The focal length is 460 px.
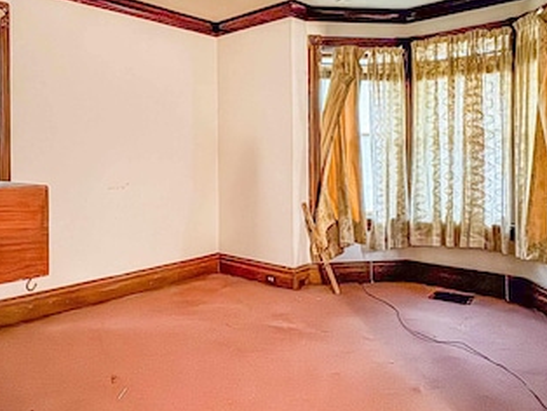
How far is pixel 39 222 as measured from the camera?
482 millimetres

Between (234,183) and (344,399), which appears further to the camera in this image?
(234,183)

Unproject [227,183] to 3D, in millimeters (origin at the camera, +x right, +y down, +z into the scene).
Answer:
(-497, -228, 4668)

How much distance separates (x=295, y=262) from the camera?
4248mm

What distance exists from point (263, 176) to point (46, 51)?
213 cm

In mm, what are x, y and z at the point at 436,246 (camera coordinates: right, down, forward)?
(1426, 358, 4356)

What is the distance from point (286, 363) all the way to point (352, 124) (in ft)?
7.92

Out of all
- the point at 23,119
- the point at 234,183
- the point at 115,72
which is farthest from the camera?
the point at 234,183

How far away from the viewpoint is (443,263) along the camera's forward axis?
175 inches

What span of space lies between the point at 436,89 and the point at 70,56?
310cm

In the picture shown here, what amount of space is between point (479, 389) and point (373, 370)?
1.69 feet

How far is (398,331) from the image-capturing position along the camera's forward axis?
10.7 ft

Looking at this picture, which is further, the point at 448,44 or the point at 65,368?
the point at 448,44

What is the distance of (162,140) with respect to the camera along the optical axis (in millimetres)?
4176

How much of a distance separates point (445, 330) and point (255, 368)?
1448 mm

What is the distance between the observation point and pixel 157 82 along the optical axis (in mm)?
4086

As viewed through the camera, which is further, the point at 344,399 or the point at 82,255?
the point at 82,255

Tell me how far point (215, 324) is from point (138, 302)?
2.77 ft

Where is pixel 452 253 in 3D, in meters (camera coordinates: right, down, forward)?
(1.58, 0.42, 4.41)

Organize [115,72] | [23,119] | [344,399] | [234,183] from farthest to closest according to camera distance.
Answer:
[234,183], [115,72], [23,119], [344,399]

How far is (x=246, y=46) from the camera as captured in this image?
442cm

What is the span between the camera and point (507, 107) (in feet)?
12.8

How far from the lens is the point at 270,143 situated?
4.31 m
